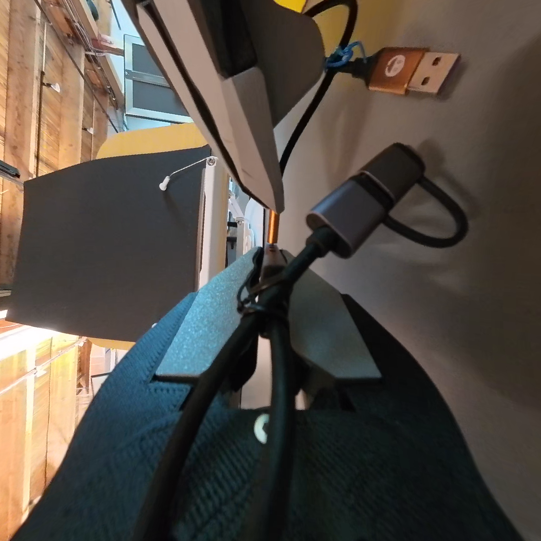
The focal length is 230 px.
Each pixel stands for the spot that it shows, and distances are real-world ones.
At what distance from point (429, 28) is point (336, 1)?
3.96 inches

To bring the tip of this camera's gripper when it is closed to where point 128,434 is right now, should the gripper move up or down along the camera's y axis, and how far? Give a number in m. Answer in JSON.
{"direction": "down", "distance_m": 0.052}

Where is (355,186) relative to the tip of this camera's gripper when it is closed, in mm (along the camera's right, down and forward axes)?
(24, -9, -89)

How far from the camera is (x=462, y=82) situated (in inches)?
3.66

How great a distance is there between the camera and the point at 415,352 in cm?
10.7

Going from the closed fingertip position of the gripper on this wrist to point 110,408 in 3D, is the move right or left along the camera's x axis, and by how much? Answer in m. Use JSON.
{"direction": "left", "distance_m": 0.040}

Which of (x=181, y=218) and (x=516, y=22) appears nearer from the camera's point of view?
(x=516, y=22)

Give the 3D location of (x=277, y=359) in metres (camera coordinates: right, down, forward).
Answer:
(0.002, 0.022, 0.056)

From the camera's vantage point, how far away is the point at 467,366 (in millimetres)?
86

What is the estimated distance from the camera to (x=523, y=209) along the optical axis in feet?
0.24

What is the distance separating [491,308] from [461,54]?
104 millimetres

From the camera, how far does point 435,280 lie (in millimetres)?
100

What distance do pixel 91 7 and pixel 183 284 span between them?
22.772ft

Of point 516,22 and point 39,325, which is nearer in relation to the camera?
point 516,22

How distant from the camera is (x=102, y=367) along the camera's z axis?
15.665ft

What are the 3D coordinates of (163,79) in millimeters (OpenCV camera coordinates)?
(-349, -620, 736)

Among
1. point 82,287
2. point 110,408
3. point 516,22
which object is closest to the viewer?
point 110,408

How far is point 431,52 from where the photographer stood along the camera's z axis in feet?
0.33

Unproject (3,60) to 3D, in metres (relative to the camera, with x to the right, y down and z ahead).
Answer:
(-3.564, -2.803, 3.033)

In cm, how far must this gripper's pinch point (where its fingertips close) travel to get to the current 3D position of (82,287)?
37.7

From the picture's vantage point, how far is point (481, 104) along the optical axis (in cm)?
8.6

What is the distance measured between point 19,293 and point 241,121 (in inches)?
23.37

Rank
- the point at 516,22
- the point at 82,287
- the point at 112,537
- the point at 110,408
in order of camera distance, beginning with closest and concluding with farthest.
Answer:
the point at 112,537, the point at 110,408, the point at 516,22, the point at 82,287

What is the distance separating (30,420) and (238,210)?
4929 mm

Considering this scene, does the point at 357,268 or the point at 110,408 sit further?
the point at 357,268

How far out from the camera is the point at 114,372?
65mm

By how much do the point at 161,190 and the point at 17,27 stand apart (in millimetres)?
5388
